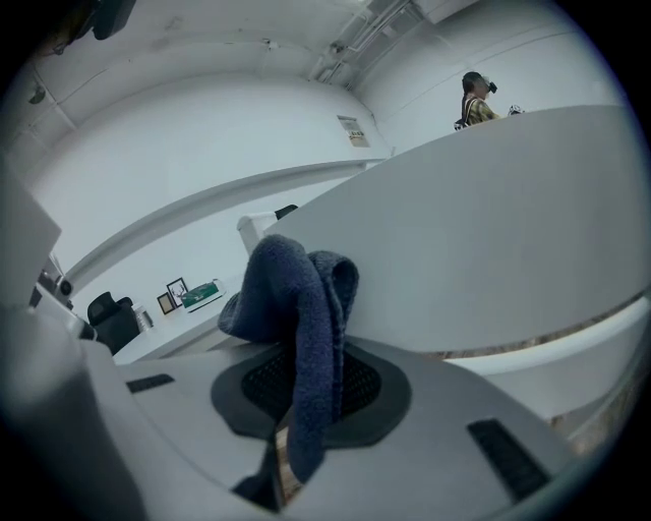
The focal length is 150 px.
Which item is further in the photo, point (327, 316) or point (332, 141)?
point (332, 141)

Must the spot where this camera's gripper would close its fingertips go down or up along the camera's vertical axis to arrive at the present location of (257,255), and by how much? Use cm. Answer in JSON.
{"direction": "up", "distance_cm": 5.5}

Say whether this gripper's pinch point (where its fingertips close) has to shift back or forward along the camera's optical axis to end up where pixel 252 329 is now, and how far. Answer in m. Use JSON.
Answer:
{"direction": "back", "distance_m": 0.040}

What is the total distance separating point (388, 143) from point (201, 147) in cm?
259.8

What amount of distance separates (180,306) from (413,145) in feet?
11.024

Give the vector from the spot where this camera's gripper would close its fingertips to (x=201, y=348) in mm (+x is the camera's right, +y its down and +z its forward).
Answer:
(-275, 158, 180)

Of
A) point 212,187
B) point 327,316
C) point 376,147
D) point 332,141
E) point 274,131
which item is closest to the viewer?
point 327,316

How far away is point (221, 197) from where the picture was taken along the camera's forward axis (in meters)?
1.135

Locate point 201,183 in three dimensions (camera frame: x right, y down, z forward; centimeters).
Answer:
(-90.3, -59.0, 94.0)

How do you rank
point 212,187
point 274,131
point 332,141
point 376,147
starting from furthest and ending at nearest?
point 376,147, point 332,141, point 274,131, point 212,187

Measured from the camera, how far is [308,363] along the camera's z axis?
59 millimetres

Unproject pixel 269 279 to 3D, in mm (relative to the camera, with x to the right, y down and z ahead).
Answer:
(-22, 8, 64)

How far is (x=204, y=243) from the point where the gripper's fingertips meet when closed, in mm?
1343

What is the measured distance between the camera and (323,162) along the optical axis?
1.495 metres

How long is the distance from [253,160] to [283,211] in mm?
539

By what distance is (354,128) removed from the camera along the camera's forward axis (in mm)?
1812

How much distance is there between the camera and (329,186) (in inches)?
66.06

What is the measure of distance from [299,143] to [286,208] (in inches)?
30.27

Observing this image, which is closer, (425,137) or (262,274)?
(262,274)

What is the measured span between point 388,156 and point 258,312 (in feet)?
9.525

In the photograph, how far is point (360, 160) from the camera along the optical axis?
1.804m

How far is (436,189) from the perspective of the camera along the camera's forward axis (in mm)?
69

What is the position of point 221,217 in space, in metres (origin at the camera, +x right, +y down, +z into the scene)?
(-0.824, -0.362, 1.139)

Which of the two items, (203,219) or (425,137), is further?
(425,137)

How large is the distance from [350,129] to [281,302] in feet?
8.409

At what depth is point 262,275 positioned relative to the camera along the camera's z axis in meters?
0.064

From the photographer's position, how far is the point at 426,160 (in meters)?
0.069
